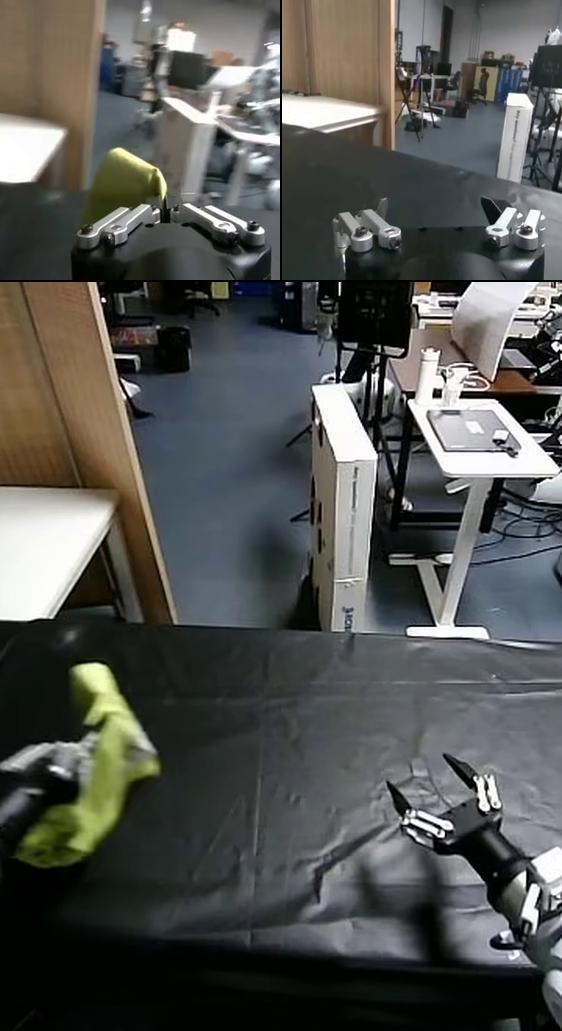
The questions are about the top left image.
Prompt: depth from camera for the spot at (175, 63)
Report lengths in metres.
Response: Its depth is about 2.254 m.

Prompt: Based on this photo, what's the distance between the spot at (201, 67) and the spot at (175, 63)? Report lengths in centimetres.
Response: I'd say 23.7 cm.

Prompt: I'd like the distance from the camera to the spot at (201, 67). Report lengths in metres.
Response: 2.181 m.

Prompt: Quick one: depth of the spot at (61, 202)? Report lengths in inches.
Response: It's roughly 24.8 in from the lens.

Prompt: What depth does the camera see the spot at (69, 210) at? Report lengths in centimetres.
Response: Maybe 60.4 cm.

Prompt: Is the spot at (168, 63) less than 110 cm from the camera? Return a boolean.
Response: False

